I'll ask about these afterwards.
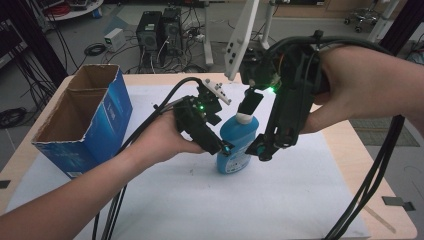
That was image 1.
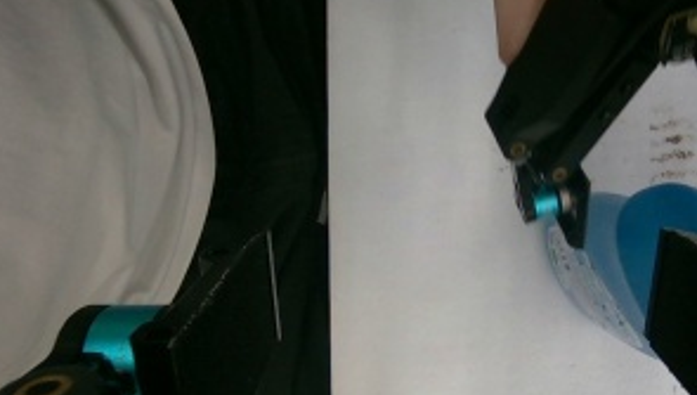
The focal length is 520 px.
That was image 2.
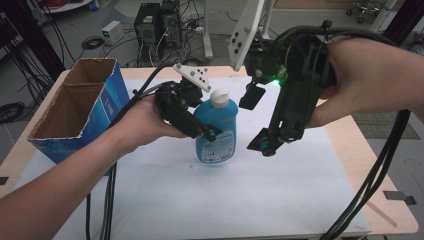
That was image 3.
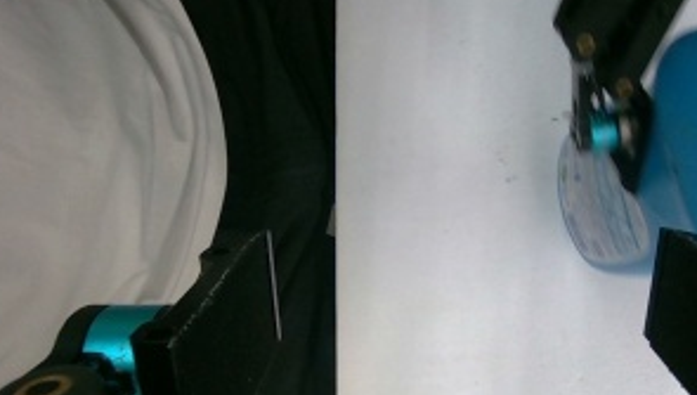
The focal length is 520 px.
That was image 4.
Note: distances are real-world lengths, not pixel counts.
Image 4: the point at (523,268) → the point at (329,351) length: 0.16 m
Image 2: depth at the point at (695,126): 0.33 m
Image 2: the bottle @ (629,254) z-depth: 0.19 m
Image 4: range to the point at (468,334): 0.35 m
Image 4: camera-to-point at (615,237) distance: 0.23 m
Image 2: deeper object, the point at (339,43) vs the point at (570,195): the point at (339,43)
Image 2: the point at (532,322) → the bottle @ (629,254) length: 0.16 m
